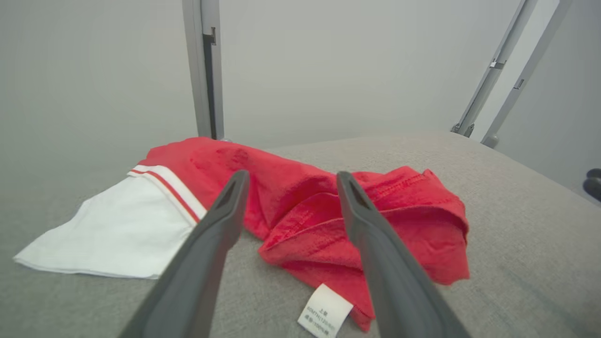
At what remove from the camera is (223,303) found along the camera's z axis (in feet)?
0.551

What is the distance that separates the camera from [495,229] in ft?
0.879

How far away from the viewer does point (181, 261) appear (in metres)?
0.062

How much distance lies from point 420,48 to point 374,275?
80.9cm

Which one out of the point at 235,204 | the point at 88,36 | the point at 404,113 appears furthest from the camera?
the point at 404,113

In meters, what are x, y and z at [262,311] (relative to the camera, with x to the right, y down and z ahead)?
(-0.028, 0.111, 0.166)

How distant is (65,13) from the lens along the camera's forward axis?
362mm

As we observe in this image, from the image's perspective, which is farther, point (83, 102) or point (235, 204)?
point (83, 102)

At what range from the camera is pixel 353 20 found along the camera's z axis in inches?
22.83

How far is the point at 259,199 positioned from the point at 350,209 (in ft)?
0.483

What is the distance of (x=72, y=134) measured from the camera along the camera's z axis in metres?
0.457

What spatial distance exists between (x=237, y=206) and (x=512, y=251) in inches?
12.25

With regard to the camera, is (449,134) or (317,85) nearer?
(449,134)

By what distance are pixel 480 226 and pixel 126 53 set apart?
0.637m

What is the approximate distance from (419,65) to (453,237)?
72.5 cm

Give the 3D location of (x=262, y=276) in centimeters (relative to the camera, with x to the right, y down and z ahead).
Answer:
(-3.1, 9.6, 18.9)

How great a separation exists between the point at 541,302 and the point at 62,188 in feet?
1.732

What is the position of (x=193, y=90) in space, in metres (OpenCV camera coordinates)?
(-0.241, -0.159, 0.516)

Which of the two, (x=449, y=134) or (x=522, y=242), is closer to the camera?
(x=522, y=242)

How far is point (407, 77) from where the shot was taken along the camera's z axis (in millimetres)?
738

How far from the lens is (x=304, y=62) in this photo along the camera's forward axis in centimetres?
58.9

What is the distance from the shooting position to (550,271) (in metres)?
0.227

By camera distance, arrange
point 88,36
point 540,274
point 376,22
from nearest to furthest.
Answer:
point 540,274, point 88,36, point 376,22
